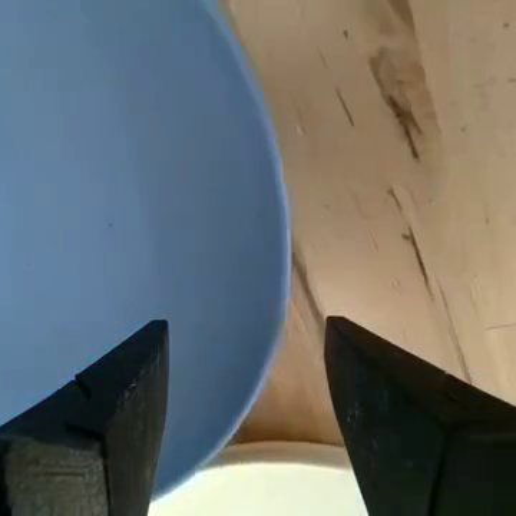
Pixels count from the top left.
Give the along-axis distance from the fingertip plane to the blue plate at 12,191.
The axial distance from the jaws to the blue plate at 12,191 is 6.3 centimeters.
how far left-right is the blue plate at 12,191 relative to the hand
The side offset from the fingertips to the blue plate at 12,191 works out to 7.7 centimeters to the left.
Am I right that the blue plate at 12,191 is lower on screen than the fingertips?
No.
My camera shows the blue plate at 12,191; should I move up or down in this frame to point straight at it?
For the fingers to point right at the blue plate at 12,191, the wrist-cam view says move up.
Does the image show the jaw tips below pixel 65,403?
No.
